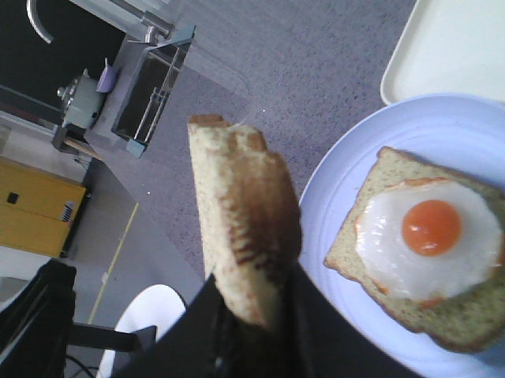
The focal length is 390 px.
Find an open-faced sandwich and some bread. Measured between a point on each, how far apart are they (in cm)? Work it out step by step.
Open-faced sandwich: pixel (426, 248), depth ~ 24.1 cm
Bread: pixel (244, 228), depth ~ 7.7 cm
Offset across the image ~ 11.4 cm
Depth offset = 24.1 - 7.7 = 16.4 cm
Distance = sqrt(offset across the image**2 + depth offset**2) = sqrt(11.4**2 + 16.4**2) = 20.0 cm
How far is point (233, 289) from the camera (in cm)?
7.9
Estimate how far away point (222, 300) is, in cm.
8.7
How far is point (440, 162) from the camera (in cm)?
29.7
